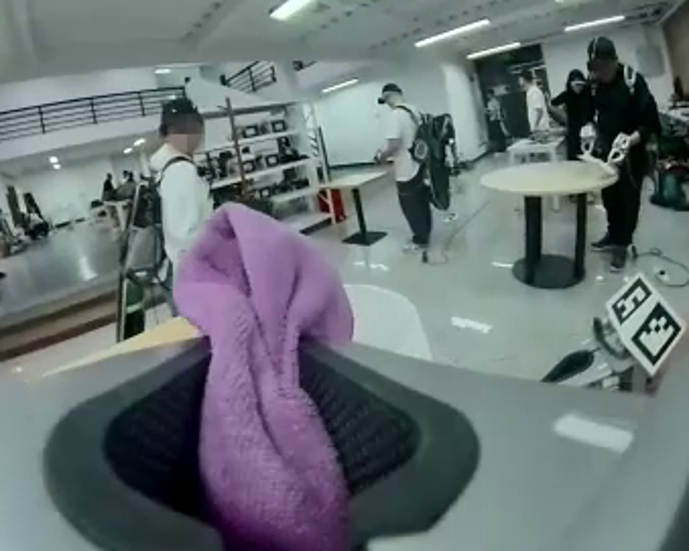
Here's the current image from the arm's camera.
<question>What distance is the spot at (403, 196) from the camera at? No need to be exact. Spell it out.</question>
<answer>Ten feet</answer>
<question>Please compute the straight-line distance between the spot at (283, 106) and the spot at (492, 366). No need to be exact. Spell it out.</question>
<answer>Twelve feet</answer>
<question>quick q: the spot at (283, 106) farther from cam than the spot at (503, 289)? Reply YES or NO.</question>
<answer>YES</answer>
